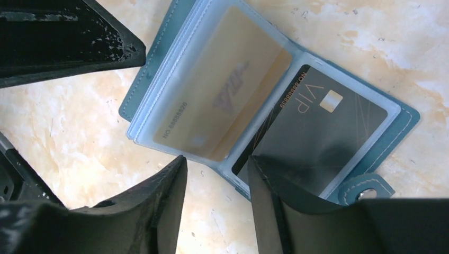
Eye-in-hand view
Is the tan card near (223, 89) less than 8 cm from the gripper's fingertips? True or false? True.
Sideways distance, fingertips to the dark card near (329, 127)? Around 6.6 cm right.
What's the along-axis gap between the gripper tips and the dark card near (329, 127)? About 0.7 cm along the axis.
